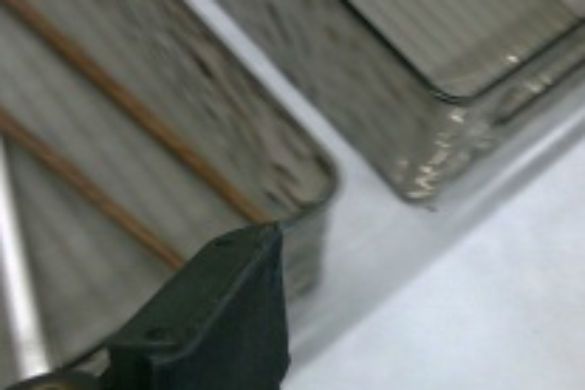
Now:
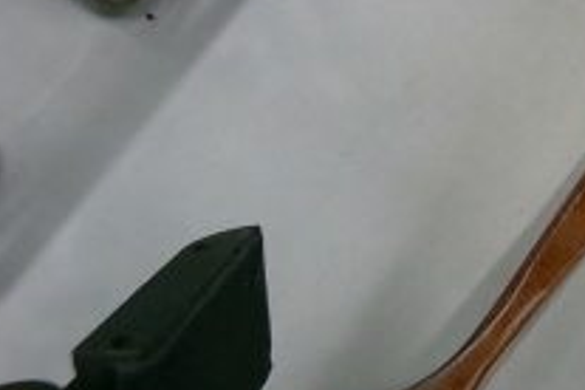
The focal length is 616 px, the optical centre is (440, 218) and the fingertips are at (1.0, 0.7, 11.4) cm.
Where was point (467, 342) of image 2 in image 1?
out of view
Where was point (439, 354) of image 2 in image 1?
out of view
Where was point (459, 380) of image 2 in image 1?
out of view
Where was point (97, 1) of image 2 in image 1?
[408, 193]
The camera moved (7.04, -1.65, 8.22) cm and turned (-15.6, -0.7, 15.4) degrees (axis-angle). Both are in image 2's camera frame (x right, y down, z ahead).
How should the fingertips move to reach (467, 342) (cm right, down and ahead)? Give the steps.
Match in image 1: out of view, so can't triangulate
Estimated depth ~ 15.6 cm
Right of the camera = (x - centre x) * depth / focal length = (467 - 440) * 15.6 / 616 = 0.7 cm
Down from the camera = (y - centre y) * depth / focal length = (342 - 218) * 15.6 / 616 = 3.1 cm
From the fingertips = (right, down, depth) - fingertips = (0.7, 3.1, 15.6) - (1.0, 0.7, 11.4) = (-0.3, 2.4, 4.2) cm
Between the fingers? no
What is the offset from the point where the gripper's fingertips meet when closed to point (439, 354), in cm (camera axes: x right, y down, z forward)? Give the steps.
Match in image 1: out of view, so can't triangulate
Estimated depth ~ 16.0 cm
Right of the camera = (x - centre x) * depth / focal length = (439 - 440) * 16.0 / 616 = 0.0 cm
Down from the camera = (y - centre y) * depth / focal length = (354 - 218) * 16.0 / 616 = 3.5 cm
From the fingertips = (right, down, depth) - fingertips = (0.0, 3.5, 16.0) - (1.0, 0.7, 11.4) = (-1.0, 2.8, 4.6) cm
Between the fingers? no
